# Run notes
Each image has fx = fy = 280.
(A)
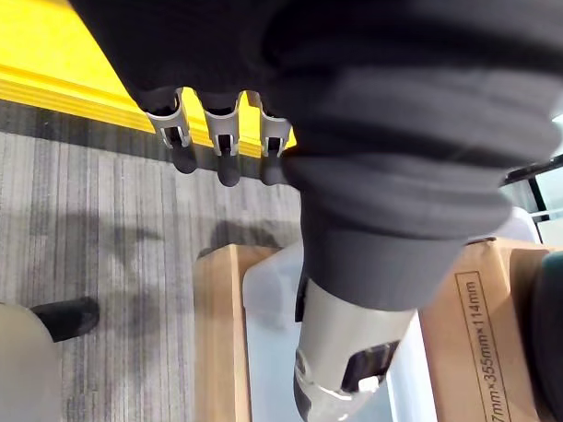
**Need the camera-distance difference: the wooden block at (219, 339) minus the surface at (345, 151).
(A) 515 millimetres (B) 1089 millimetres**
(A)

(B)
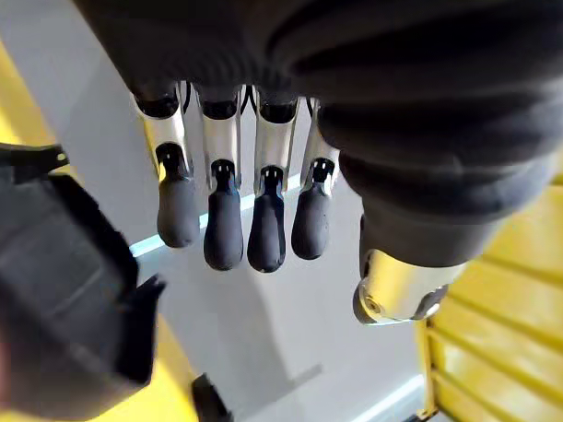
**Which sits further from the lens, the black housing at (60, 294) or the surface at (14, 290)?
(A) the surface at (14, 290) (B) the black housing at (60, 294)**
(B)

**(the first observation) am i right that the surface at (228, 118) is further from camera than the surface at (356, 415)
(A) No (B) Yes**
(A)

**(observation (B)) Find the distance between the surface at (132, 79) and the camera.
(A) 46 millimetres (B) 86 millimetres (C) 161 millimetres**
(B)

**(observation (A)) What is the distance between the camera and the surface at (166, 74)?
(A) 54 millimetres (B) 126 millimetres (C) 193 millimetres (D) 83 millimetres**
(D)

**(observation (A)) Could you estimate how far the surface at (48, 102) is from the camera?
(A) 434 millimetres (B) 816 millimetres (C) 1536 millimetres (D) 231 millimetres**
(A)

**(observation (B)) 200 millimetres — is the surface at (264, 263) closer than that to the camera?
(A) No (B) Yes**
(B)

